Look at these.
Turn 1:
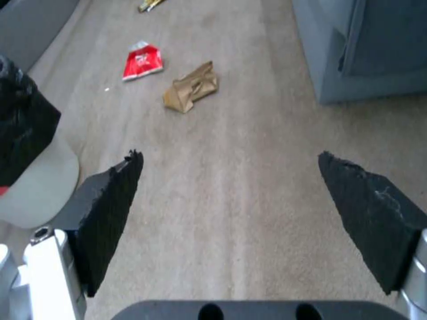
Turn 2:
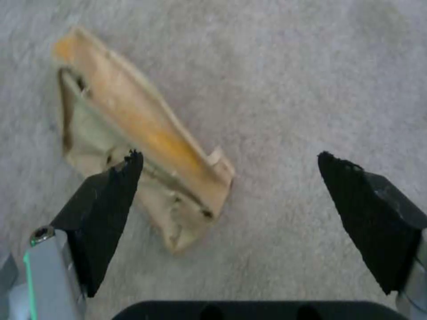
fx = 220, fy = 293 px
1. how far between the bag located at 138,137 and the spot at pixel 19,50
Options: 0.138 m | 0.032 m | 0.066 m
0.138 m
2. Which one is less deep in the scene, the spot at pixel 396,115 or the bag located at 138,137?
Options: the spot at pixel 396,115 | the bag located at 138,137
the bag located at 138,137
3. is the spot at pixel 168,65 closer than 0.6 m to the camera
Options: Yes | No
Yes
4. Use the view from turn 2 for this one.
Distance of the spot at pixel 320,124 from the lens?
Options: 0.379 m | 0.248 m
0.248 m
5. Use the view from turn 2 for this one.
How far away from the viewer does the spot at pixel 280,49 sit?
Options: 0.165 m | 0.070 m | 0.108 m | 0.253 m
0.253 m
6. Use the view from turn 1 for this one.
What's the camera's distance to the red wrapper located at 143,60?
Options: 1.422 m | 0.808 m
0.808 m
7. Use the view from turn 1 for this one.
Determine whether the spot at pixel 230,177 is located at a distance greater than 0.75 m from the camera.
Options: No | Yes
No
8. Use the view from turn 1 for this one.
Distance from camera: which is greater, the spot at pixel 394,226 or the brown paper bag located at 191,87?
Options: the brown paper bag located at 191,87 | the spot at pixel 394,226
the brown paper bag located at 191,87
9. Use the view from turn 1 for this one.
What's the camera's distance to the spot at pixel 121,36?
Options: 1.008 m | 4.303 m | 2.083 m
1.008 m
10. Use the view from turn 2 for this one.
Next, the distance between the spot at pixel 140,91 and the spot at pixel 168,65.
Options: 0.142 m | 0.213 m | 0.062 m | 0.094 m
0.062 m
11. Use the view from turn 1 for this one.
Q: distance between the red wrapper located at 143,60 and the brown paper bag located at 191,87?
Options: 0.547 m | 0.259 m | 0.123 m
0.259 m
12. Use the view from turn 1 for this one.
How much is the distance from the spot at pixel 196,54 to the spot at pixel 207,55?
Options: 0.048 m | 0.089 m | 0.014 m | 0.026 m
0.048 m
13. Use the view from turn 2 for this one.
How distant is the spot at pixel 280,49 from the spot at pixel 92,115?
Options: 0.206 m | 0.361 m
0.206 m
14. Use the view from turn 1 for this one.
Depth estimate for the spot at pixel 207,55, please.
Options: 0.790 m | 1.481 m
0.790 m
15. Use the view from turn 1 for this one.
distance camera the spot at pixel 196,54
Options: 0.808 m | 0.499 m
0.808 m
